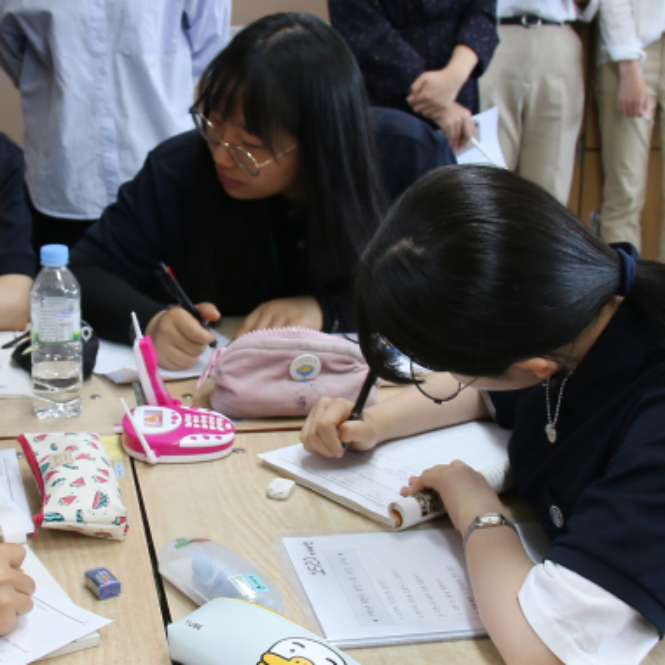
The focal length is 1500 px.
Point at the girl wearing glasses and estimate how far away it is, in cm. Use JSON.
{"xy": [599, 472], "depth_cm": 131.3}
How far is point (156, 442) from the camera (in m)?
1.54
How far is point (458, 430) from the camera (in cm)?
159.1
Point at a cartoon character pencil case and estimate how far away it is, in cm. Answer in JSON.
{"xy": [278, 664], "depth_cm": 113.5}
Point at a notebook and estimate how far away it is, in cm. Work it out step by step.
Position in the image: (395, 585)
Opposite edges: (301, 587), (541, 559)
Span in pixels = sqrt((541 - 301)^2 + (587 - 559)^2) = 242 px
True span ≈ 20.8 cm
Distance from the camera = focal length * true span / span in pixels = 1500 * 20.8 / 242 = 128.9 cm
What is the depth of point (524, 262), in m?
1.23
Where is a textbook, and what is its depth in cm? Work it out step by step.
Position in the image: (397, 468)
Opposite edges: (266, 463), (508, 456)
Span in pixels = sqrt((508 - 266)^2 + (463 - 456)^2) = 242 px
True span ≈ 24.5 cm
Distance from the camera = focal length * true span / span in pixels = 1500 * 24.5 / 242 = 151.9 cm
